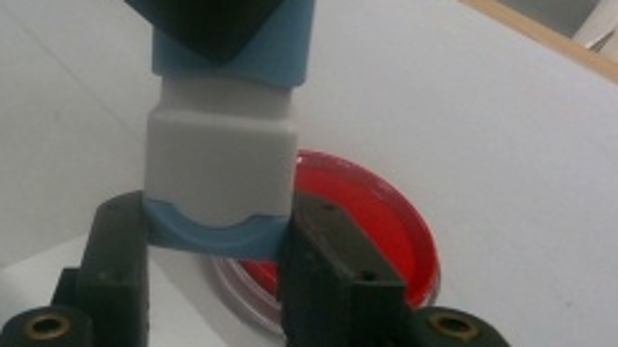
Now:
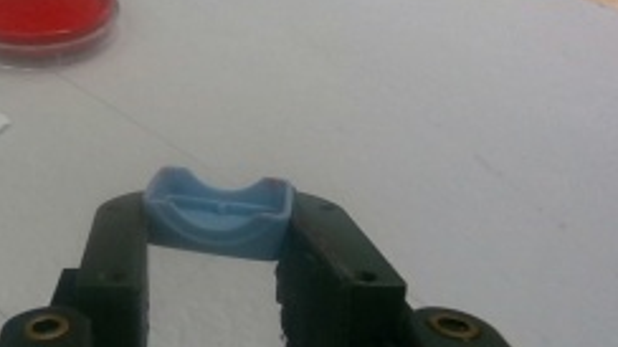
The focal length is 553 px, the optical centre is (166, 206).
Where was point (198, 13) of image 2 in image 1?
[507, 248]
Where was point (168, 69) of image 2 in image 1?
out of view
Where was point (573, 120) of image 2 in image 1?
out of view
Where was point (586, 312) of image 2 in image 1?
out of view
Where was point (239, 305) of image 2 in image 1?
out of view
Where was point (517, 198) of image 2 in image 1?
out of view
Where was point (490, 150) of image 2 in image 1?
out of view
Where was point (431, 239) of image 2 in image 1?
out of view
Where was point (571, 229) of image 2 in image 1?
out of view
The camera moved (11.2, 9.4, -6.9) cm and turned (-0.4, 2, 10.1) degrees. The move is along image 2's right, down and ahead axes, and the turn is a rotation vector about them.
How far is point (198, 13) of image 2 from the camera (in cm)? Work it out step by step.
Same point in image 1: (507, 248)
Lens distortion: small
With the camera's turn undone = (507, 248) rotated by (0.4, -2, -10.1) degrees = (483, 186)
Disparity in x = 483 - 198 = 285 px
Pixels from centre = 483 - 166 = 317 px
Depth = (focal length * move right - pixels from centre * move ahead) / disparity = (553 * 11.2 - 317 * (-6.9)) / 285 = (6193.6 - (-2187.3)) / 285 = 8380.9 / 285 = 29.4 cm
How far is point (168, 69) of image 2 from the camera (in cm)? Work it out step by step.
Same point in image 1: out of view, so can't triangulate
Estimated depth ~ 25.2 cm
